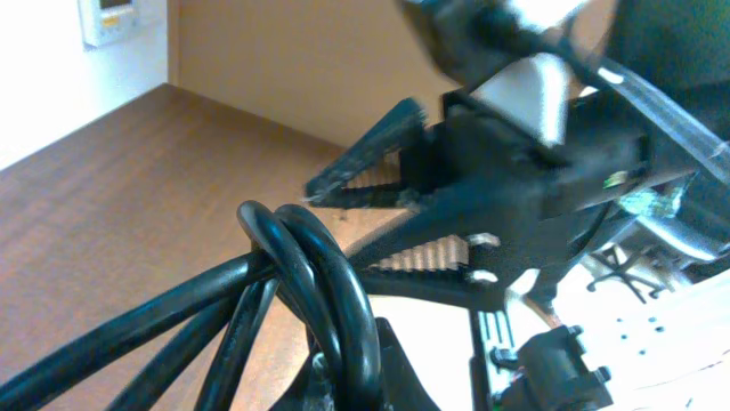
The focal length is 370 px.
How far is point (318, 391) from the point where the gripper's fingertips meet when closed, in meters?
0.036

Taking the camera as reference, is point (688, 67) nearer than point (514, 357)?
Yes

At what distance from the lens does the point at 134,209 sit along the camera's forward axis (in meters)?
0.553

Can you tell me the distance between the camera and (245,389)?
1.340 feet

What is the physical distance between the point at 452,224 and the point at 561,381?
32.6 cm

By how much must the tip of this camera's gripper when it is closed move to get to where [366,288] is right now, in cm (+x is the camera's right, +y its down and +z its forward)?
(0.1, 0.1, 6.2)

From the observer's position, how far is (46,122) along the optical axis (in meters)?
0.581

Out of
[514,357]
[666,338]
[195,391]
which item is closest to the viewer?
[666,338]

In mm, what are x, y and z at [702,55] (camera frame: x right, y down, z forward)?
(134, -60, 146)

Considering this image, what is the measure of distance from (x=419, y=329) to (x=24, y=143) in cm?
65.8

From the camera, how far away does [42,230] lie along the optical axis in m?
0.479

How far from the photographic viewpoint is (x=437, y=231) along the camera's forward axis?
0.142 m

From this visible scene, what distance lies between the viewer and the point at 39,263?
1.458ft

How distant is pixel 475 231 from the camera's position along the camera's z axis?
0.461 feet

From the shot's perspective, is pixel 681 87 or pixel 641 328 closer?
pixel 681 87

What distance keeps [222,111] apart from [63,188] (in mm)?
382

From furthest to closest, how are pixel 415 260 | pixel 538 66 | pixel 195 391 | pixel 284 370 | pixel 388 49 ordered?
pixel 388 49 → pixel 284 370 → pixel 195 391 → pixel 415 260 → pixel 538 66

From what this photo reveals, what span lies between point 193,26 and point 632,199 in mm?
891

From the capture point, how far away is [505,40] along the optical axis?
0.444 ft

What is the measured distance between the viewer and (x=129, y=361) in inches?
15.49

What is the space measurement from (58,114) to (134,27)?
0.216m

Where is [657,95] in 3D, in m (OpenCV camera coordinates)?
(0.122, -0.046, 0.154)

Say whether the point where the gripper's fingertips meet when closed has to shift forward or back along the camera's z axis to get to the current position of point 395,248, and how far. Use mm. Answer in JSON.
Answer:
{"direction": "forward", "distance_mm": 52}

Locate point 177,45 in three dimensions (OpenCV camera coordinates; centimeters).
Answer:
(-42.5, -36.3, 82.8)

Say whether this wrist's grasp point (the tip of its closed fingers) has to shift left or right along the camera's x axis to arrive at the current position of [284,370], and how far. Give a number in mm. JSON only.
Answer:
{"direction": "left", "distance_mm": 96}

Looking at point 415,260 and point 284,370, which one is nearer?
point 415,260

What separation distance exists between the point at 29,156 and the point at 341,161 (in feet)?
2.048
